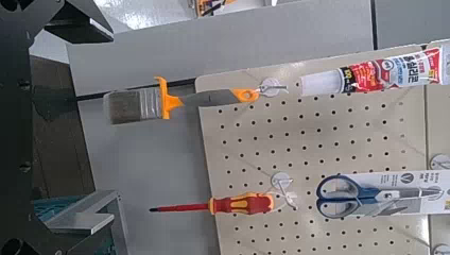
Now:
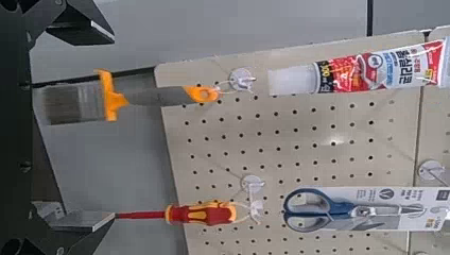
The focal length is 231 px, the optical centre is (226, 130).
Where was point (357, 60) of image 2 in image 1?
[372, 64]
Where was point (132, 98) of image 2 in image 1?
[186, 100]
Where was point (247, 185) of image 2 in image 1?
[277, 182]
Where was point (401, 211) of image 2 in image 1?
[422, 194]
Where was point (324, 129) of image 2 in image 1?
[343, 128]
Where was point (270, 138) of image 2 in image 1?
[296, 138]
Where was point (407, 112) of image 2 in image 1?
[414, 112]
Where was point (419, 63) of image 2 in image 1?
[423, 65]
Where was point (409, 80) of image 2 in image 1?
[416, 79]
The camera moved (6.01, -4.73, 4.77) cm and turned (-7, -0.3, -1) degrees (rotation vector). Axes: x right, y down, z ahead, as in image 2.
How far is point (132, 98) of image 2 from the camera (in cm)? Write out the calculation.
Same point in image 1: (186, 100)
Lens distortion: small
Without the rotation = (186, 100) rotated by (7, 0.3, 1) degrees = (187, 70)
Shift in x = 187 - 132 = 55 px
Pixels from centre = 187 - 226 = -39 px
Depth = (focal length * move right - pixels from centre * move ahead) / shift = (231 * 6.01 - (-39) * 4.77) / 55 = (1388.31 - (-186.03)) / 55 = 1574.34 / 55 = 28.6 cm
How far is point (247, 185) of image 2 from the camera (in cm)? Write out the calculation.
Same point in image 1: (277, 182)
Lens distortion: small
Without the rotation = (277, 182) rotated by (7, 0.3, 1) degrees = (277, 154)
Shift in y = 154 - 185 = -31 px
Pixels from centre = 154 - 130 = 24 px
Depth = (focal length * move down - pixels from centre * move ahead) / shift = (231 * (-4.73) - 24 * 4.77) / (-31) = (-1092.63 - 114.48) / (-31) = -1207.11 / (-31) = 38.9 cm
